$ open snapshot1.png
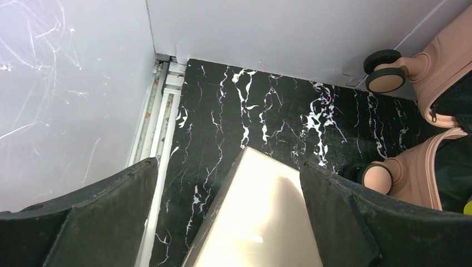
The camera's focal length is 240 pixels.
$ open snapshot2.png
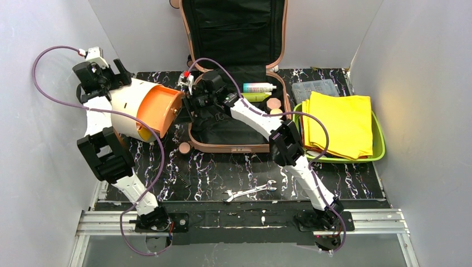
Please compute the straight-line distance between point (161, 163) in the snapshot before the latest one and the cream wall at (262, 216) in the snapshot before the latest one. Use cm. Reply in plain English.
28.5 cm
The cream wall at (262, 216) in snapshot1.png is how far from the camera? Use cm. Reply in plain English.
That's 13.0 cm.
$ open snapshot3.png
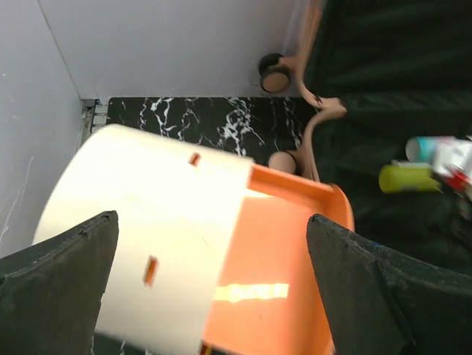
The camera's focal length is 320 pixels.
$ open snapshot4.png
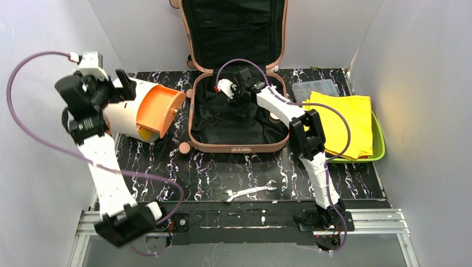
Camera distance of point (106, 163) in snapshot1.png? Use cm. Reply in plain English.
Point (106, 163) in snapshot1.png sits about 29.2 cm away.
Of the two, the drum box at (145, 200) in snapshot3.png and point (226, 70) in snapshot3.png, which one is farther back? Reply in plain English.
Point (226, 70) in snapshot3.png, by depth.
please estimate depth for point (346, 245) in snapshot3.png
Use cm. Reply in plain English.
Estimated at 10.6 cm.
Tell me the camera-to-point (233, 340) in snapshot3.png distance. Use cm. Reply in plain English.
29.4 cm from the camera.
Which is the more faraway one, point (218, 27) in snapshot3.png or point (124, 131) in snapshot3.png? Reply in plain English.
Probably point (218, 27) in snapshot3.png.
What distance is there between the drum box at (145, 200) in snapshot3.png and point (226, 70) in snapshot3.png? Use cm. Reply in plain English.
It's about 42.4 cm.
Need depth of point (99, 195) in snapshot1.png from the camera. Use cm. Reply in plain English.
Estimated at 8.8 cm.
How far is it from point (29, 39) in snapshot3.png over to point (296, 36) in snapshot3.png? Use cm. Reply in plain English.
Estimated: 43.7 cm.
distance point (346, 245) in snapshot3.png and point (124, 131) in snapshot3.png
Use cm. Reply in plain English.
That's roughly 28.3 cm.
